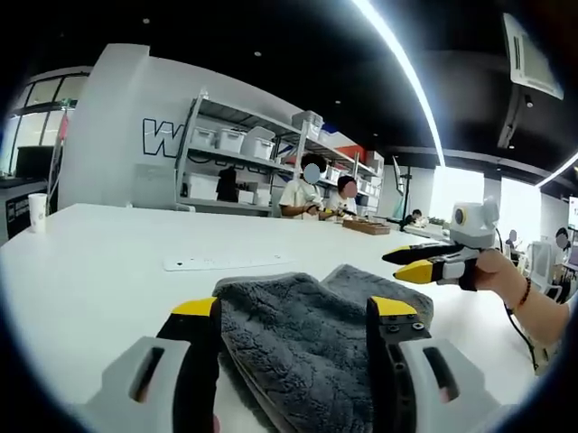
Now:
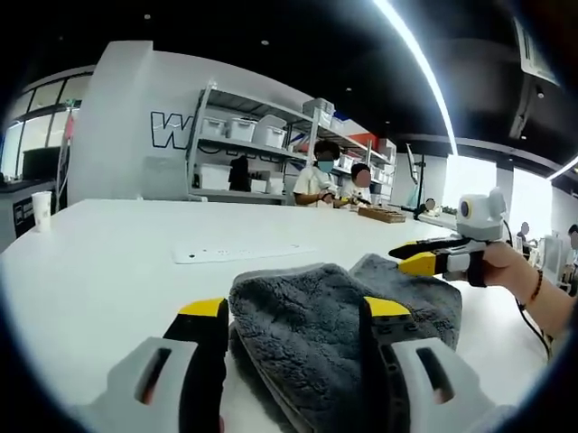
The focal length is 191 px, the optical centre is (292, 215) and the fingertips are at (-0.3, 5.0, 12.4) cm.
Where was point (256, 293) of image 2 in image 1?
[233, 296]
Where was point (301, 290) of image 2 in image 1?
[273, 294]
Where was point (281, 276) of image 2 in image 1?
[256, 282]
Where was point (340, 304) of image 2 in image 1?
[309, 308]
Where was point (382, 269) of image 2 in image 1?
[355, 279]
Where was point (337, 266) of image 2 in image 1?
[307, 275]
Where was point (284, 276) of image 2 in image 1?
[259, 282]
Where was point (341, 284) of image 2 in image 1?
[311, 291]
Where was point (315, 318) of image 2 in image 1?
[285, 319]
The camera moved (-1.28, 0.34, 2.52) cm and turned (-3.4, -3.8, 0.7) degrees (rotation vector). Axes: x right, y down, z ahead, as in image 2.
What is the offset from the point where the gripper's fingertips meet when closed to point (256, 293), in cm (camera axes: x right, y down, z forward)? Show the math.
Same point in image 1: (233, 296)
Lens distortion: too large to triangulate
Depth ≈ 12.8 cm
Right of the camera ≈ -2.6 cm
Down from the camera ≈ 5.6 cm
Offset = (right, down, depth) − fingertips = (-2.6, 5.6, 12.8) − (-0.3, 5.0, 12.4) = (-2.3, 0.6, 0.4) cm
Would the fingertips close on that exact spot? maybe
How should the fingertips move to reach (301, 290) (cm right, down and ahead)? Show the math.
Same point in image 1: (273, 294)
Lens distortion: too large to triangulate
Depth ≈ 14.5 cm
Right of the camera ≈ 0.7 cm
Down from the camera ≈ 5.9 cm
Offset = (right, down, depth) − fingertips = (0.7, 5.9, 14.5) − (-0.3, 5.0, 12.4) = (1.0, 0.9, 2.1) cm
Would the fingertips close on that exact spot? no
